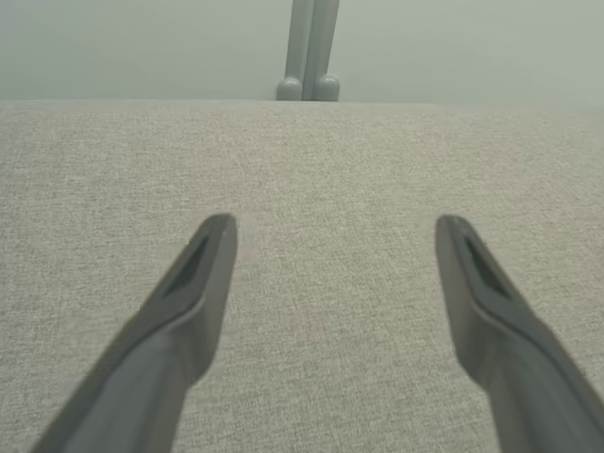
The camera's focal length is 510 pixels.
distance pixel (467, 441) and pixel (170, 346)
Report lengths in cm. Just the number.
17

Depth to pixel (519, 391), please. Report lengths in cm. Just the number.
7

Please report the distance between the lens and pixel (170, 346). Report lengths in cm. Just the number.
8

Please identify which of pixel (423, 390) and pixel (530, 402) is nearest the camera.
pixel (530, 402)

What's farther from the viewpoint: pixel (467, 441) or pixel (164, 354)?
pixel (467, 441)

